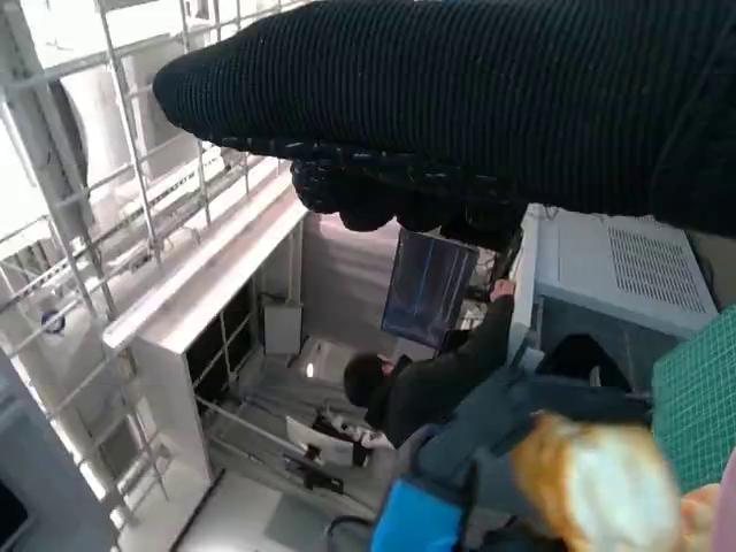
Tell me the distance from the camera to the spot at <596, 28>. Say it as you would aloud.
Seven centimetres

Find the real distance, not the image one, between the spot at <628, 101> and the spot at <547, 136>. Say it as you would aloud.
One centimetre

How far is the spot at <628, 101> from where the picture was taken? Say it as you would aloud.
Seven centimetres

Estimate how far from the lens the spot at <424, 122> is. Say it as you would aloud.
Eight centimetres

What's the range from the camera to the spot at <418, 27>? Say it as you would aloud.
Eight centimetres

